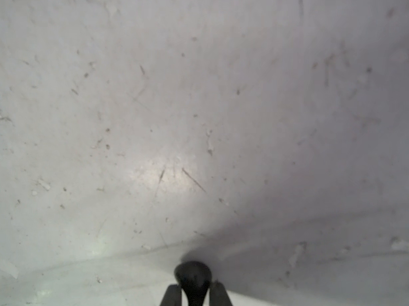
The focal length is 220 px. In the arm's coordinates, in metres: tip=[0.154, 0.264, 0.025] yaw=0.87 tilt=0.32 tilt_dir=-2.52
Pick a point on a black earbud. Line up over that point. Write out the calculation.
Black earbud: pixel (192, 277)
Going straight down, the gripper lands at: (193, 285)
Gap right in the image ≈ -0.001 m
Gap up in the image ≈ 0.003 m
Image right, in the arm's axes = (cos(yaw), sin(yaw)) = (cos(0.87), sin(0.87)) = (0.645, 0.764)
Image up, in the arm's axes = (-sin(yaw), cos(yaw)) = (-0.764, 0.645)
Move = gap right * image right + gap up * image up = -0.001 * (0.645, 0.764) + 0.003 * (-0.764, 0.645) = (-0.003, 0.001) m
New position = tip + move = (0.154, 0.264) + (-0.003, 0.001) = (0.151, 0.265) m
Distance to move = sqrt((-0.003)^2 + 0.001^2) = 0.003 m
Lined up before the move (within 0.02 m)? 0.003 < 0.02, so yes
